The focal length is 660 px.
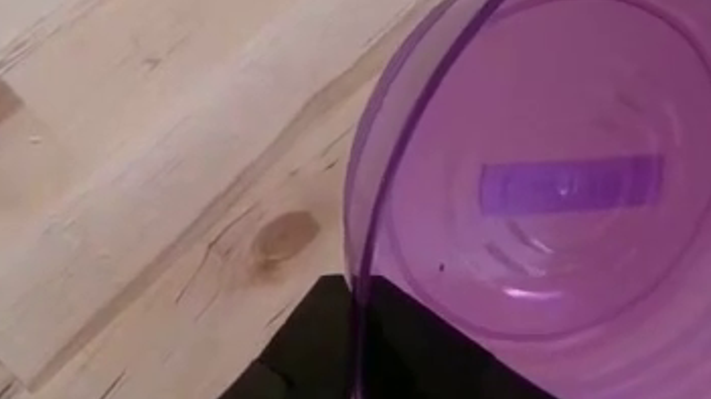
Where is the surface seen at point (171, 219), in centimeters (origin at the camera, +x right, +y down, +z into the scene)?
(-6.9, 0.7, 24.1)

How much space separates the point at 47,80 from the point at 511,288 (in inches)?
6.88

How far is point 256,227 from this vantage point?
0.835 feet

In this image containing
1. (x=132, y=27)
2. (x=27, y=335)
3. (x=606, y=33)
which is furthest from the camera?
(x=132, y=27)

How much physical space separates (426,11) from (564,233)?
17.8 cm

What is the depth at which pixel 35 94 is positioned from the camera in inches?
8.74

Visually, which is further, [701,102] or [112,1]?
[112,1]

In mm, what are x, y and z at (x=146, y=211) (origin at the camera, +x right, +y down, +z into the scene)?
(-77, 4, 237)

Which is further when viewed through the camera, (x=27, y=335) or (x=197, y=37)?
(x=197, y=37)

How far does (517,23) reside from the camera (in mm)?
127

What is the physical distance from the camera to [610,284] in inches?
5.83

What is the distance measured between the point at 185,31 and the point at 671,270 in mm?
184

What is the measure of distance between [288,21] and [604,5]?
0.525 feet

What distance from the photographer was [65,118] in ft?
0.742

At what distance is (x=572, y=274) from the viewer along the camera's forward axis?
146 mm

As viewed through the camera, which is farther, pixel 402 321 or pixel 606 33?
pixel 606 33

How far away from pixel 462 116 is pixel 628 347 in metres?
0.066

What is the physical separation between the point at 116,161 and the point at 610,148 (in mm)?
168

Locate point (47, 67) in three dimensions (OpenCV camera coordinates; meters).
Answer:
(-0.110, -0.047, 0.225)

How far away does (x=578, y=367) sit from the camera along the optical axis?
0.149 metres

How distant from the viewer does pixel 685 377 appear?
0.148 meters

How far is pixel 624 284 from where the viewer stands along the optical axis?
149 mm

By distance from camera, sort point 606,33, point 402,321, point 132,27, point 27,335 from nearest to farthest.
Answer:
1. point 402,321
2. point 606,33
3. point 27,335
4. point 132,27
